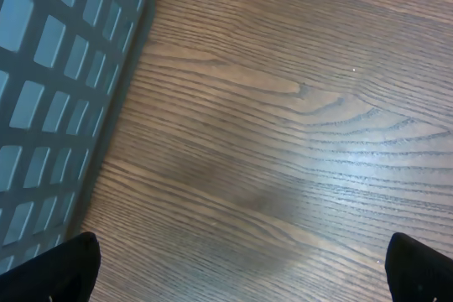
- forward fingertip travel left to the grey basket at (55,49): 89mm
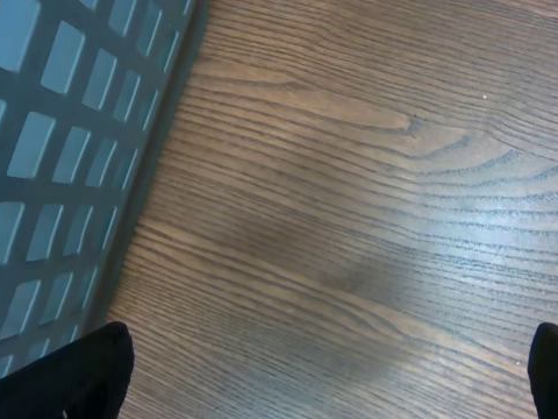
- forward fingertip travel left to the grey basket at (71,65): 90mm
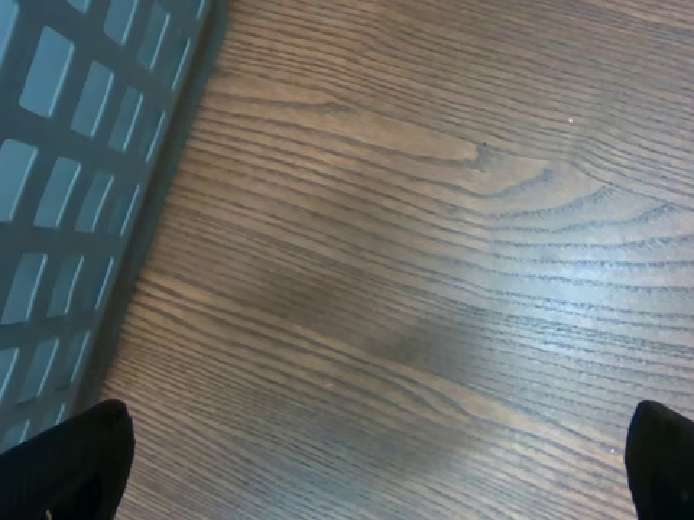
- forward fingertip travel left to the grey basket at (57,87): 89mm
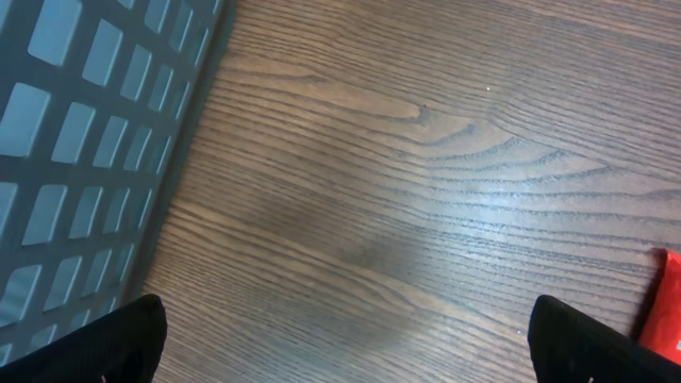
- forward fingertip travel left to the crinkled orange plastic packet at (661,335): 81mm
